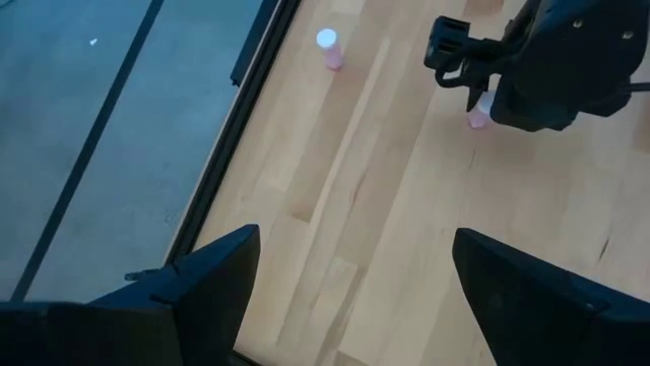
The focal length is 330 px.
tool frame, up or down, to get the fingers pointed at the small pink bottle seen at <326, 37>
Move the gripper up.
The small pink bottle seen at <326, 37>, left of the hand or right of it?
Left, no doubt.
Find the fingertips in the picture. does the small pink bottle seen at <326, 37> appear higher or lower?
In the picture, the small pink bottle seen at <326, 37> appears higher than the fingertips.
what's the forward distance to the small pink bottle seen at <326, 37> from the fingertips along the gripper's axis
367 mm.
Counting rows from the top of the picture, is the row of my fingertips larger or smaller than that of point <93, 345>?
The row number is smaller for the fingertips.
